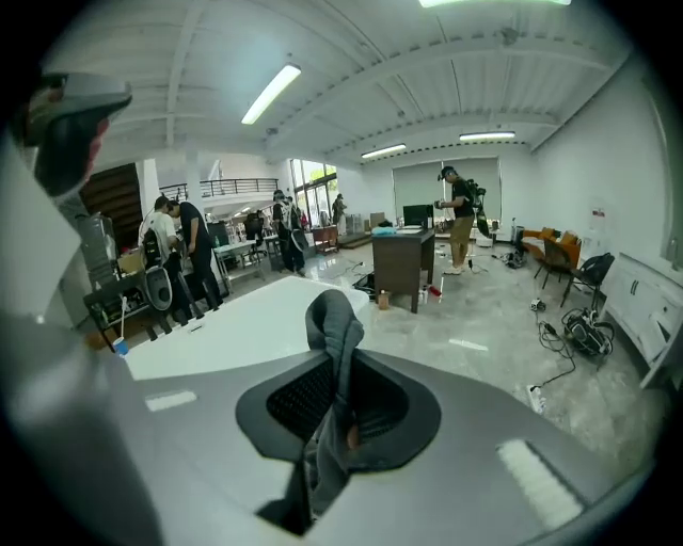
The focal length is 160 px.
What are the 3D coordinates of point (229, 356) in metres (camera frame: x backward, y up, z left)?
(-0.734, -0.488, 0.649)

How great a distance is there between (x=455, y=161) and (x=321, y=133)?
12.505ft

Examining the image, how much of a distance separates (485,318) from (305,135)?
4231mm

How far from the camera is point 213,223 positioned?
249.2 cm

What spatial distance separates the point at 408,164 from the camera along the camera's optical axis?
4302mm

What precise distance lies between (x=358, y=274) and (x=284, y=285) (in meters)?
1.75

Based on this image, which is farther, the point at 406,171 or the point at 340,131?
the point at 406,171

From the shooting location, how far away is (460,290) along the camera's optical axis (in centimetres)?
174.9

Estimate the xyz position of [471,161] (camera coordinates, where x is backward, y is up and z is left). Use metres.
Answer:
(-3.368, 3.123, -3.611)

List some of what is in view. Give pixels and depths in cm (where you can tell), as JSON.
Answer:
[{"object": "dark cabinet", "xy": [406, 268], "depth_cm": 140.8}, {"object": "dark grey cloth", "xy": [336, 321]}]

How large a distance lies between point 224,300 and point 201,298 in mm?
370

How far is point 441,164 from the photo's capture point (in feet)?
12.70

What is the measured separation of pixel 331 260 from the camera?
3.67m

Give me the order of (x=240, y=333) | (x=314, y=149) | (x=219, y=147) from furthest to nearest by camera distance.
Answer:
1. (x=314, y=149)
2. (x=219, y=147)
3. (x=240, y=333)

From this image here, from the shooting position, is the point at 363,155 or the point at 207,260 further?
the point at 363,155

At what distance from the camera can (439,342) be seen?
1086 mm

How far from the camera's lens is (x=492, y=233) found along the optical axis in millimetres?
3509

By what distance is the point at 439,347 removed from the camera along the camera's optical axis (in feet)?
3.44
